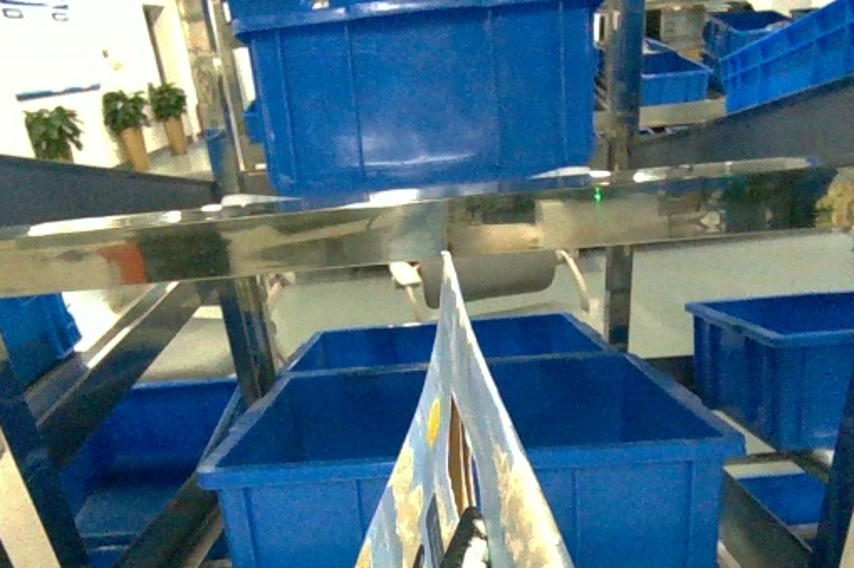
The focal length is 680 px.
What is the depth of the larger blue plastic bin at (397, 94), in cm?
65.1
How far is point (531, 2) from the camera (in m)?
0.614
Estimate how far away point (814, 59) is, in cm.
76.2
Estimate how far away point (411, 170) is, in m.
0.673
